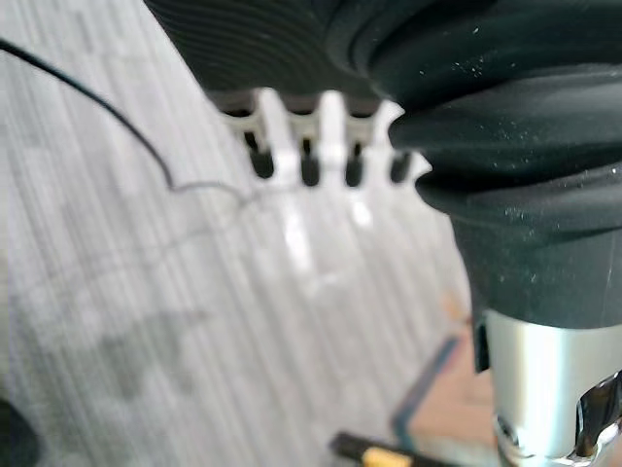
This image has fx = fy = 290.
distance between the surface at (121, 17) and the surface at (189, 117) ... 24.6 cm.
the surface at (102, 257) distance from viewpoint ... 50.3 cm.
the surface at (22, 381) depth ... 40.4 cm.
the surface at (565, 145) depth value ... 4.5 cm.
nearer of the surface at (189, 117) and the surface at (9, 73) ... The surface at (9, 73).
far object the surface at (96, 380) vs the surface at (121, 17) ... The surface at (121, 17).
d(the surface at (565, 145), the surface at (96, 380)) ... 60.8 cm.
